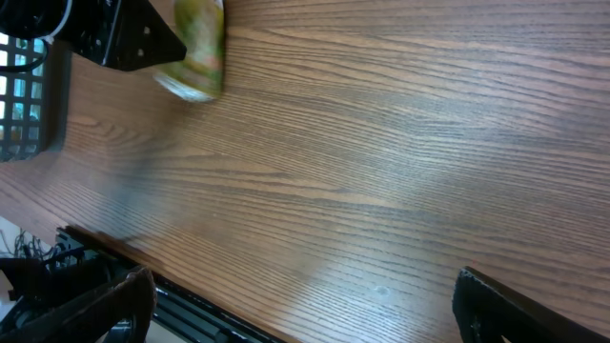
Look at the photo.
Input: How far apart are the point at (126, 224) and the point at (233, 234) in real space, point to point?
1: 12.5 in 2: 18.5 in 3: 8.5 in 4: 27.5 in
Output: 3
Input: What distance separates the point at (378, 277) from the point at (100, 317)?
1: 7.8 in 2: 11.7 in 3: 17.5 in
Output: 2
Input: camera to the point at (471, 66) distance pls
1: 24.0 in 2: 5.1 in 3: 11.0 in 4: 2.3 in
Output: 3
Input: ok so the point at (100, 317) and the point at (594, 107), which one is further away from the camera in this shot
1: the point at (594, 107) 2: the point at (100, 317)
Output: 1
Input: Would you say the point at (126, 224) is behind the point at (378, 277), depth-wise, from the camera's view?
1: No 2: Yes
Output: 2
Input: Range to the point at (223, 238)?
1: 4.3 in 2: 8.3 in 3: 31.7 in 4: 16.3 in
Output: 4
